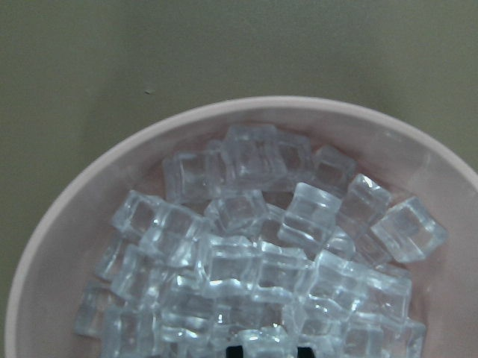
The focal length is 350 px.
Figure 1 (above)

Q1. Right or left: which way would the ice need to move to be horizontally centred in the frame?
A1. Left

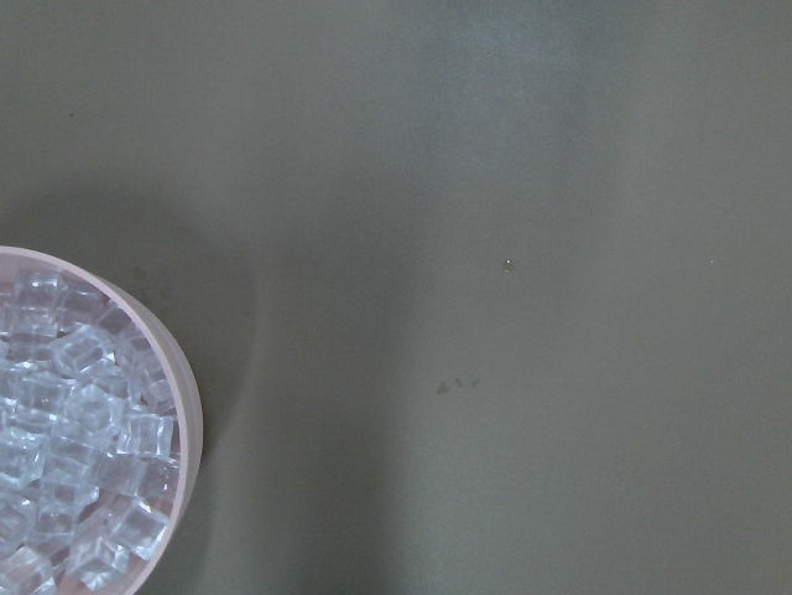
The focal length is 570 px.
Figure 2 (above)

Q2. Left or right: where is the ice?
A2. Left

